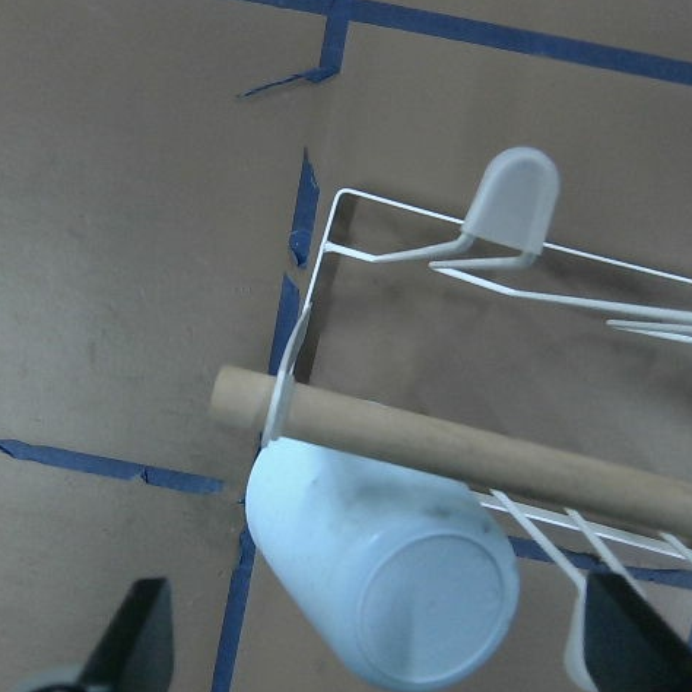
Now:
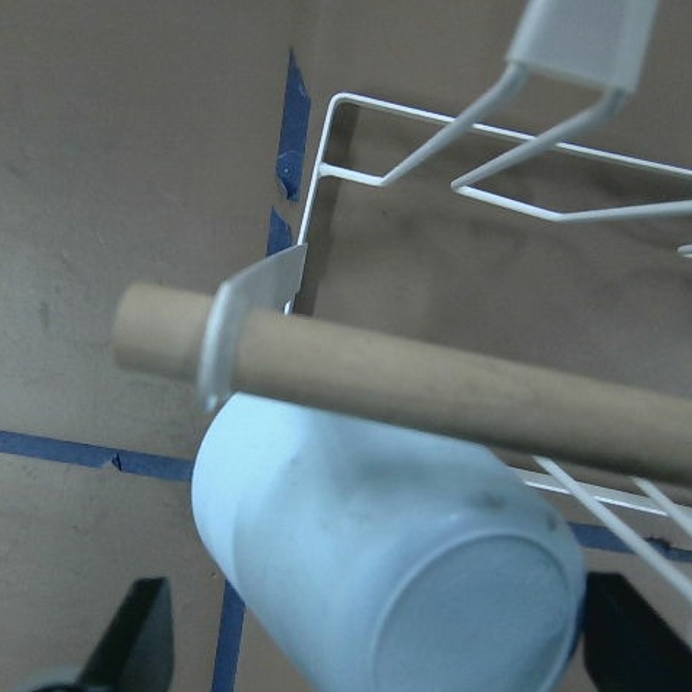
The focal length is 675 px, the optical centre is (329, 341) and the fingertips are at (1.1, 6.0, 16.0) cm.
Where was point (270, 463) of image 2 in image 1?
[299, 483]
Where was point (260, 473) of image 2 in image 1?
[291, 490]
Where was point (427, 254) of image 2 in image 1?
[408, 316]
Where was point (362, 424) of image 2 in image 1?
[361, 459]
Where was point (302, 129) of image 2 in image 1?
[312, 212]
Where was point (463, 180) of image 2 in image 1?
[440, 260]
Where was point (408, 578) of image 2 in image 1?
[383, 561]
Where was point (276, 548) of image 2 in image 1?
[300, 541]
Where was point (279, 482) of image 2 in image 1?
[304, 496]
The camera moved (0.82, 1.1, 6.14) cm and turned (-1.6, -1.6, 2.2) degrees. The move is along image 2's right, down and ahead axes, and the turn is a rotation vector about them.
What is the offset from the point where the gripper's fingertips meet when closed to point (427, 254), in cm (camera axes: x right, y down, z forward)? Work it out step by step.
Match in image 1: (408, 316)
Lens distortion: small
With the camera's turn undone = (408, 316) rotated by (1.6, 1.6, -2.2) degrees = (426, 294)
Disparity in y = 294 - 254 = 40 px
Pixels from centre = 294 - 341 = -47 px
Depth = (focal length * move down - pixels from centre * move ahead) / disparity = (675 * 1.1 - (-47) * 6.14) / 40 = (742.5 - (-288.58)) / 40 = 1031.08 / 40 = 25.8 cm
Right of the camera = (x - centre x) * depth / focal length = (427 - 329) * 25.8 / 675 = 3.7 cm
Down from the camera = (y - centre y) * depth / focal length = (254 - 341) * 25.8 / 675 = -3.3 cm
From the fingertips = (right, down, depth) - fingertips = (3.7, -3.3, 25.8) - (1.1, 6.0, 16.0) = (2.6, -9.3, 9.8) cm
Would closing now pinch that exact spot? no
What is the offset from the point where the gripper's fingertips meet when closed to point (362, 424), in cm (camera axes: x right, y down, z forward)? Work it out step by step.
Match in image 1: (361, 459)
Lens distortion: small, but the parallax is too slight for a reliable depth
Estimated depth: about 15.1 cm
Right of the camera = (x - centre x) * depth / focal length = (362 - 329) * 15.1 / 675 = 0.7 cm
Down from the camera = (y - centre y) * depth / focal length = (424 - 341) * 15.1 / 675 = 1.9 cm
From the fingertips = (right, down, depth) - fingertips = (0.7, 1.9, 15.1) - (1.1, 6.0, 16.0) = (-0.4, -4.1, -0.9) cm
Would closing now pinch that exact spot? no
